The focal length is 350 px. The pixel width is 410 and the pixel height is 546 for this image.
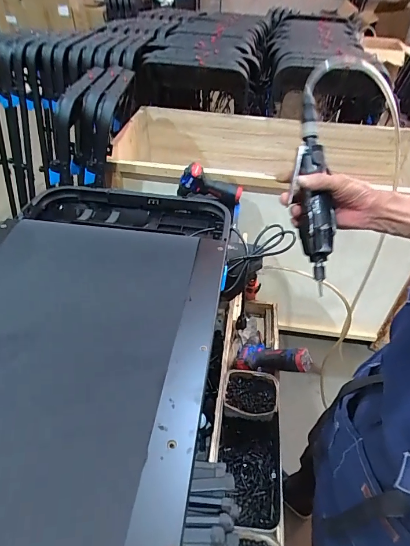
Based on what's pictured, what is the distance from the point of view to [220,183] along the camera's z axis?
1.193 m

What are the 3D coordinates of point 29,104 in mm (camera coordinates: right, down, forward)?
(-789, -754, 1631)

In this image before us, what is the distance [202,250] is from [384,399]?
1.453 ft

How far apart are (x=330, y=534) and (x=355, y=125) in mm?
1762

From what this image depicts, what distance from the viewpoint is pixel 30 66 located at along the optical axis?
4.877ft

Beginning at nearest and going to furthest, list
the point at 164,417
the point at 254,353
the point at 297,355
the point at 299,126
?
the point at 164,417, the point at 297,355, the point at 254,353, the point at 299,126

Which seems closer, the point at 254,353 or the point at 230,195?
the point at 254,353

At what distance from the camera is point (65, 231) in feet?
2.496

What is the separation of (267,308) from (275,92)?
1.131 m

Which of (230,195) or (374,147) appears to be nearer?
(230,195)

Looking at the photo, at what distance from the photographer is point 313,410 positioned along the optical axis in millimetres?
1426

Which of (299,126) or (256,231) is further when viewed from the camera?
(299,126)

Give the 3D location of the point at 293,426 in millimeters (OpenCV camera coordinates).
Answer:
(361, 624, 1395)

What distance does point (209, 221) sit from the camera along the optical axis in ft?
2.967

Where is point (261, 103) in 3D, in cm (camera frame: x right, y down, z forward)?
(26.9, -80.3, 169.4)

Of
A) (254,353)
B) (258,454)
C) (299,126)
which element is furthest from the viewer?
(299,126)

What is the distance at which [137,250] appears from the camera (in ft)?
2.559

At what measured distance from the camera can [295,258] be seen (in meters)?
0.849

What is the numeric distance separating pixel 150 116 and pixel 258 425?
1500 millimetres

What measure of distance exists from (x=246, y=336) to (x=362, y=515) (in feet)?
1.986

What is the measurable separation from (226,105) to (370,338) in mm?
1395

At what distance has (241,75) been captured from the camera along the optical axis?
1.758 meters

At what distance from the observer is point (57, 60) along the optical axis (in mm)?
1451
